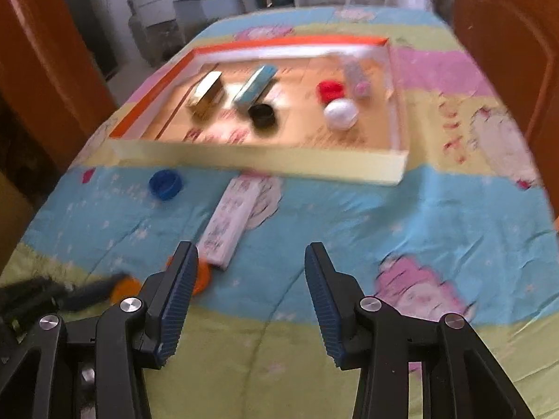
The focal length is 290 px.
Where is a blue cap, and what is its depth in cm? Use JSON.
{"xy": [166, 184], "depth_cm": 25.9}
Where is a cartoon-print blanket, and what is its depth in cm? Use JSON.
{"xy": [465, 238], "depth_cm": 16.1}
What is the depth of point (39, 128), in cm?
30.2
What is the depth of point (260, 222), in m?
0.215
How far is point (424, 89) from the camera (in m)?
0.286
